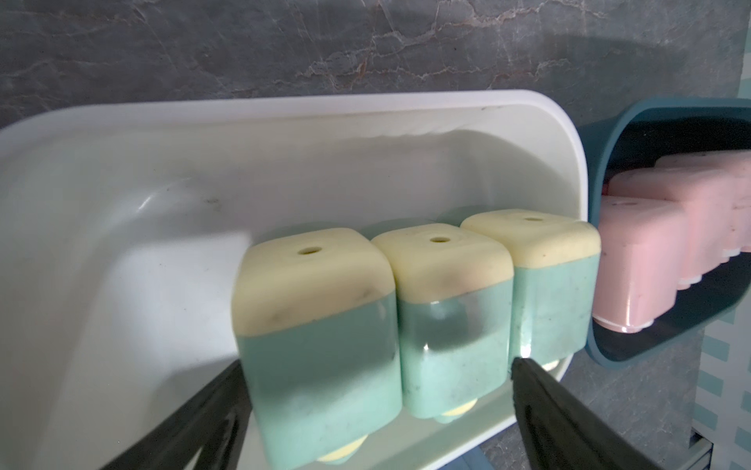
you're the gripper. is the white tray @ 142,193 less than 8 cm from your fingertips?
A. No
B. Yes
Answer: A
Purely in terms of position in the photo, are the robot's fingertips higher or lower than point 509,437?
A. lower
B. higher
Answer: B
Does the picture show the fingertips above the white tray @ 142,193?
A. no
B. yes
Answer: A
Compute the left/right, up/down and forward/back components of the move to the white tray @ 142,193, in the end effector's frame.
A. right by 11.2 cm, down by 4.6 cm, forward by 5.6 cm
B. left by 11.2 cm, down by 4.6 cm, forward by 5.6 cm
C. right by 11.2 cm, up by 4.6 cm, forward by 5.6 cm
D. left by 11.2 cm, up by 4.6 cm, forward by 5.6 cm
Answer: D
